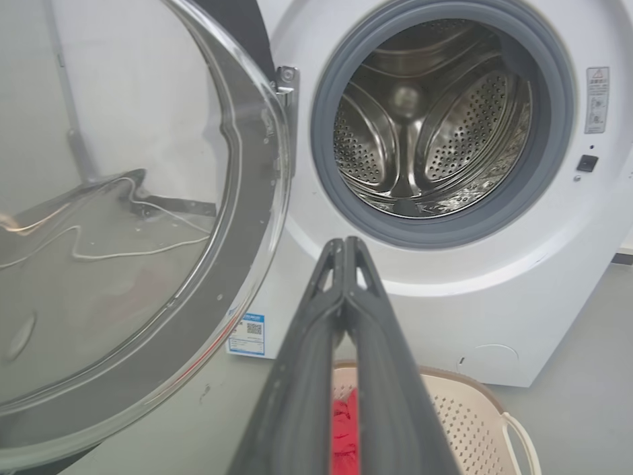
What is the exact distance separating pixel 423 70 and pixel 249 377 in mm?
740

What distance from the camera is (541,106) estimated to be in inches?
15.56

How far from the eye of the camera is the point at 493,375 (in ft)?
2.032

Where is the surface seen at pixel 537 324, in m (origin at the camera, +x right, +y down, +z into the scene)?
(0.382, 0.152, 0.537)

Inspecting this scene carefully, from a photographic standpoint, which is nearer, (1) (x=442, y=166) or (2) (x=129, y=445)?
(2) (x=129, y=445)

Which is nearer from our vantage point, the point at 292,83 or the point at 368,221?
the point at 292,83

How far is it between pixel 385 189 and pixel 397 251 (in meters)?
0.354

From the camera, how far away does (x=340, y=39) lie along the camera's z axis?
38.6 centimetres

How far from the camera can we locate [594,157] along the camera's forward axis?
1.312 feet

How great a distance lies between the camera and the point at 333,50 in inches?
15.52

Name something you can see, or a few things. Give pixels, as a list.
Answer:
- door (93,229)

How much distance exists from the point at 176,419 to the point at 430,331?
1.520 ft

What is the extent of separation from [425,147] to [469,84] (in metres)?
0.170

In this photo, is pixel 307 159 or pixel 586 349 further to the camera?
pixel 586 349

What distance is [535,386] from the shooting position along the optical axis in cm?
66.4

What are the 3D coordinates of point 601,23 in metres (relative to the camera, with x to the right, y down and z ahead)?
(0.321, -0.243, 0.322)

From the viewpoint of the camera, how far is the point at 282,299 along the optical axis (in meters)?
0.579

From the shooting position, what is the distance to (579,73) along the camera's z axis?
1.166 ft
